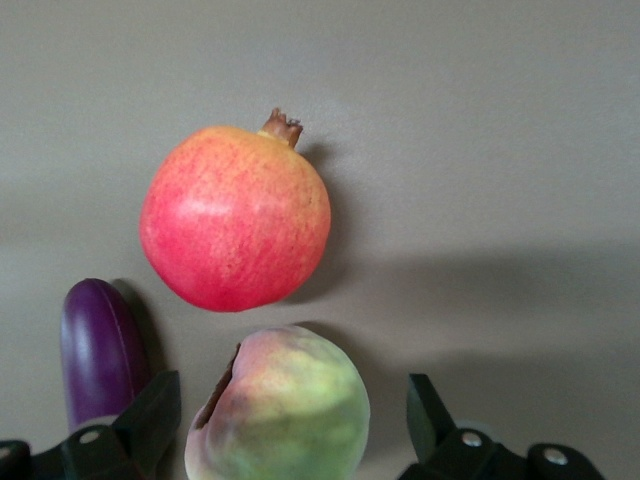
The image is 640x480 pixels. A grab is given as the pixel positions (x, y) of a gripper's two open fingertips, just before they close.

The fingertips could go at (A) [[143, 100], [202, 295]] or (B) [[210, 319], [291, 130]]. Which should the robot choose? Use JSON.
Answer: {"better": "B", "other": "slips"}

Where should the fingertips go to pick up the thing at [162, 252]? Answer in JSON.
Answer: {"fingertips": [[242, 115], [248, 326]]}

